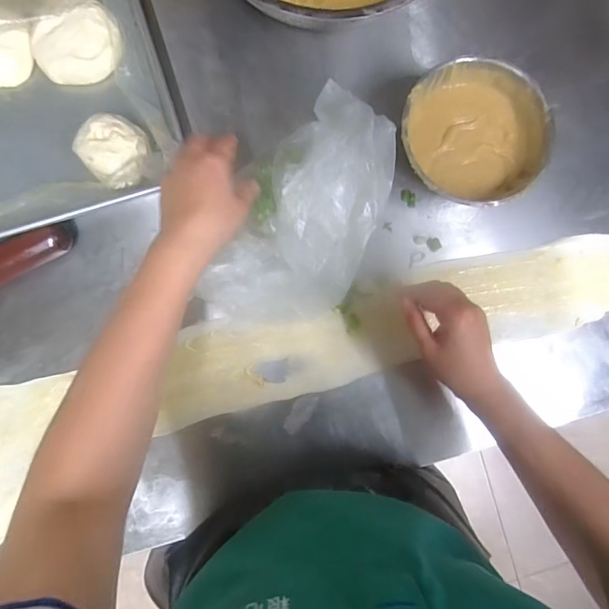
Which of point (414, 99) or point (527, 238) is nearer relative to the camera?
point (414, 99)

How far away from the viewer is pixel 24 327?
1.675 ft

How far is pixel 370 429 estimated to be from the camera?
0.527m

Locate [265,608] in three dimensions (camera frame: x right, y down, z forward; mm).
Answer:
(-19, 148, 220)

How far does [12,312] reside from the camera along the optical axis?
510 mm

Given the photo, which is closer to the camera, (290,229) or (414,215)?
(290,229)

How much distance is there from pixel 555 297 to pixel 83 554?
0.551 meters

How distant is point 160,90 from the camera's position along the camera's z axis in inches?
20.65

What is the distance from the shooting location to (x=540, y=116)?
1.676 feet

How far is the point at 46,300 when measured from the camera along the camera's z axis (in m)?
0.519

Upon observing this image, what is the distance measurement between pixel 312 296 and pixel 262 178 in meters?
0.155

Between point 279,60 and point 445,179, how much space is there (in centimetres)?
26.2

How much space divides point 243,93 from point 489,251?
361mm

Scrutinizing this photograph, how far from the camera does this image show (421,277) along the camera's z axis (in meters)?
0.544

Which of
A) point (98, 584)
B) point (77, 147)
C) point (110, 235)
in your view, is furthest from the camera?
point (110, 235)

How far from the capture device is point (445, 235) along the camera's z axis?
1.812 feet

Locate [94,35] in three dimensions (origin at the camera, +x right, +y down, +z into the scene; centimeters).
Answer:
(-24.3, -31.2, 52.3)

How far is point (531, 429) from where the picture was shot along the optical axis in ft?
1.333

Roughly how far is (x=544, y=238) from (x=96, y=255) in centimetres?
55.0

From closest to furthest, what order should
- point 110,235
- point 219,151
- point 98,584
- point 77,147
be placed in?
point 98,584
point 219,151
point 77,147
point 110,235

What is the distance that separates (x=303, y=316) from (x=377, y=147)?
0.195 meters

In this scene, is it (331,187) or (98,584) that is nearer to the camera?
(98,584)

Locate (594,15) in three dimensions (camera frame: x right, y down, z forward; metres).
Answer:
(0.486, -0.483, 0.756)
